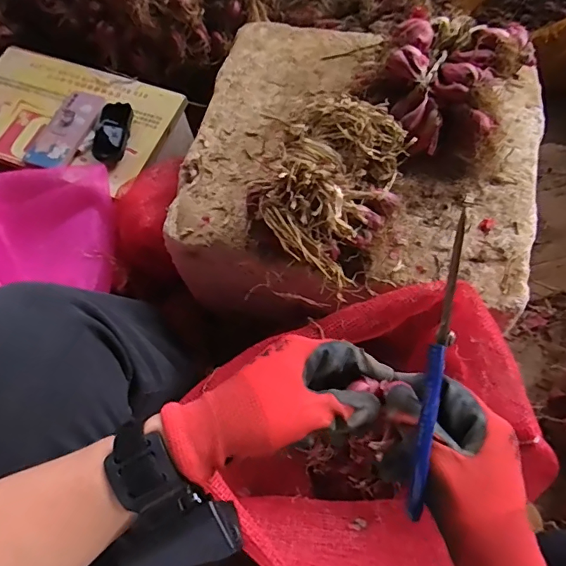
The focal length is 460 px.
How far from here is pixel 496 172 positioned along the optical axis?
574mm

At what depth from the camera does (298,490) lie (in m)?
0.58

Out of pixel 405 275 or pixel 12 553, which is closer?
pixel 12 553

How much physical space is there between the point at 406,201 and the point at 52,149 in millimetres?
591

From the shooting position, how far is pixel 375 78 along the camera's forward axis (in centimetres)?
55.9

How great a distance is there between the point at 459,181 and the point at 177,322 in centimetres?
49.4

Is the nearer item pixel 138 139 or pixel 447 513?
pixel 447 513

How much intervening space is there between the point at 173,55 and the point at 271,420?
86.1cm

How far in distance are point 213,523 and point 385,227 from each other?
36.0 centimetres

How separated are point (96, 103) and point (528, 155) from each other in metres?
0.70

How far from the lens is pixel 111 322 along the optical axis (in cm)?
42.1

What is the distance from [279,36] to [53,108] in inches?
17.46

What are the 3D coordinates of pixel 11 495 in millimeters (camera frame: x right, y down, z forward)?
(-158, 124, 269)

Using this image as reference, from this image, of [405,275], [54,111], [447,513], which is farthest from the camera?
[54,111]

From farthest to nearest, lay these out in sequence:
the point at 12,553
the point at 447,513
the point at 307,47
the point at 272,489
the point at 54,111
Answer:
the point at 54,111 → the point at 307,47 → the point at 272,489 → the point at 447,513 → the point at 12,553

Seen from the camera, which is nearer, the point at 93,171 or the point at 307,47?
the point at 307,47

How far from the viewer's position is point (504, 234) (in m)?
0.55

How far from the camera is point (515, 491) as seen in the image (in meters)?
0.28

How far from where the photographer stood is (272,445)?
0.920 feet

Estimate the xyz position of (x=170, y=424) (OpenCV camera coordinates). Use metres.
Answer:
(-0.067, 0.085, 0.277)

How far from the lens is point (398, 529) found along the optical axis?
1.620 ft

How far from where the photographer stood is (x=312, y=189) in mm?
480

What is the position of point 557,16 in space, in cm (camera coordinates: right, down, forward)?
(59.3, -57.5, 99.8)
